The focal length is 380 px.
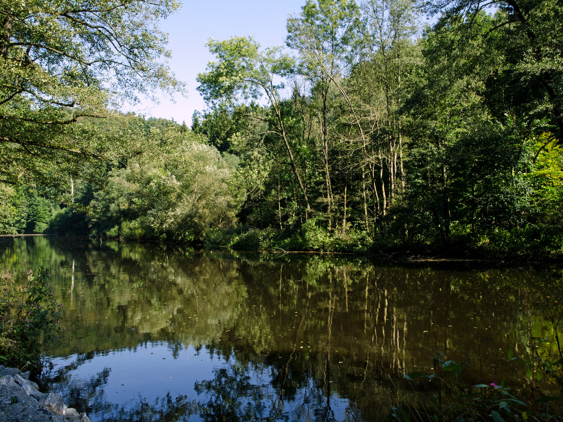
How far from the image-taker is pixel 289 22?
21780 mm

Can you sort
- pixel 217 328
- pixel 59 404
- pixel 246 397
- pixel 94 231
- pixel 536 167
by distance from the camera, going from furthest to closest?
pixel 94 231 → pixel 536 167 → pixel 217 328 → pixel 246 397 → pixel 59 404

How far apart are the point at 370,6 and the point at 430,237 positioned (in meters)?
12.8

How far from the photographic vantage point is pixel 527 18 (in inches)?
550

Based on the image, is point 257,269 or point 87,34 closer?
point 87,34

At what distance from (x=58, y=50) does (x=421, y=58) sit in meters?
17.1

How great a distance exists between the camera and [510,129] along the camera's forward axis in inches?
610

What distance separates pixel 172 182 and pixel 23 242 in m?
25.5

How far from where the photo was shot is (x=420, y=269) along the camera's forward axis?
16.0 meters

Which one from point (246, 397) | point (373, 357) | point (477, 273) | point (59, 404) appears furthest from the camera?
point (477, 273)

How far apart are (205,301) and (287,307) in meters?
2.68

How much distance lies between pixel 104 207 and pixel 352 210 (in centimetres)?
3727

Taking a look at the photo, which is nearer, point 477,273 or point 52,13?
point 52,13

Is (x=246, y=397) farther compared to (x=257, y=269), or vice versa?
(x=257, y=269)

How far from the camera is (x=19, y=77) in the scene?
882cm

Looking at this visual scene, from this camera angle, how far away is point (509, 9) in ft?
49.7

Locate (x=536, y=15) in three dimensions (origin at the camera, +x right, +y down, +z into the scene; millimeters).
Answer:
(8834, -6786, 13392)

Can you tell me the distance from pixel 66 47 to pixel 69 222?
6148cm

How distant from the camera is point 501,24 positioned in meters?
15.0

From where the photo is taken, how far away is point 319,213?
24162mm

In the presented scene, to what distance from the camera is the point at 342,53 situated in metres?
22.6

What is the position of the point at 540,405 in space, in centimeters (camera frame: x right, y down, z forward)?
(207, 155, 308)

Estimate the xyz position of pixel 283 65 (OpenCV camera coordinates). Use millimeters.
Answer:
(116, -8935, 23082)
